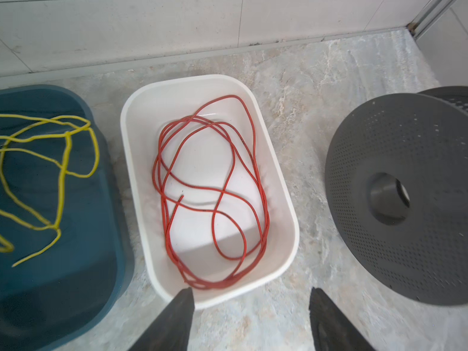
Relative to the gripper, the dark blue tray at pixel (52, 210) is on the left.
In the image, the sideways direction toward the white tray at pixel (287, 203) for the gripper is right.
